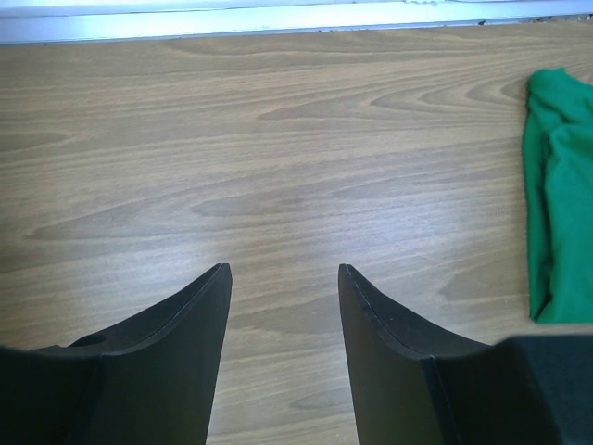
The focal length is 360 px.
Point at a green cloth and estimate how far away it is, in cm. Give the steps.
Pixel: (559, 129)
Opposite edges: (557, 69), (557, 322)
Size in the image = 322 − 69 = 253 px
Actual size ≈ 22.6 cm
Depth = focal length × actual size ÷ size in the image = 360 × 22.6 ÷ 253 = 32.2 cm
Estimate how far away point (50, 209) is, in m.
0.273
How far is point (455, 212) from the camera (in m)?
0.320
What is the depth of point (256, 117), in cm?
29.9
